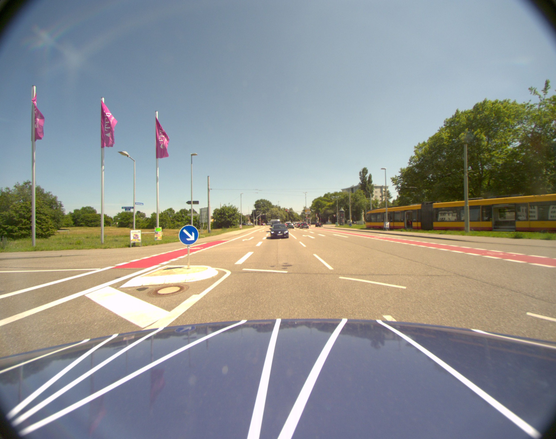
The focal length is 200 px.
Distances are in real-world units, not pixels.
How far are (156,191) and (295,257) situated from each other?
51.6ft

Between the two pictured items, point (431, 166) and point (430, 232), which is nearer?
point (430, 232)

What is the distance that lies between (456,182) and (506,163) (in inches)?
209

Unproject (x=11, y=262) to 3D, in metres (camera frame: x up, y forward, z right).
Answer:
(-2.06, 9.75, -13.35)

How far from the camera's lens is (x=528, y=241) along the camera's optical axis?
12.4m

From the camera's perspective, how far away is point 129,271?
7174 millimetres

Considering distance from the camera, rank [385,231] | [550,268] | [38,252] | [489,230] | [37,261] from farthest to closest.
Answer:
[385,231], [489,230], [38,252], [37,261], [550,268]

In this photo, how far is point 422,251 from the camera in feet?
32.2

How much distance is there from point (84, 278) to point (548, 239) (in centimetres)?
2338

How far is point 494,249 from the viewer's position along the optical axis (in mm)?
10050

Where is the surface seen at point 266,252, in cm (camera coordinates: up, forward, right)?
(-171, 1095, -70)

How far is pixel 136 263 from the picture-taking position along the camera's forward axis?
8.64 meters

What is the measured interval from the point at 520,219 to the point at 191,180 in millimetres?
29684

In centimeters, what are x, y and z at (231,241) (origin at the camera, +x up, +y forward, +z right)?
(-190, 1832, -446)

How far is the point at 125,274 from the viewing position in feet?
22.0

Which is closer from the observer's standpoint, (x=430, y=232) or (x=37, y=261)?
(x=37, y=261)

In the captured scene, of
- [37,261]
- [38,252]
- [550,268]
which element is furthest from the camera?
[38,252]

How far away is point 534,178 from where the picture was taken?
26.0 m

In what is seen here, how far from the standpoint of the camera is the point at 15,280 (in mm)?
6262

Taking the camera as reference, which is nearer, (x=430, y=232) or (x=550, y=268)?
(x=550, y=268)

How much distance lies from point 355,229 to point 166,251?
1241 inches

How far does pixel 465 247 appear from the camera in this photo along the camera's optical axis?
1084 cm

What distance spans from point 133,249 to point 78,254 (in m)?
2.73
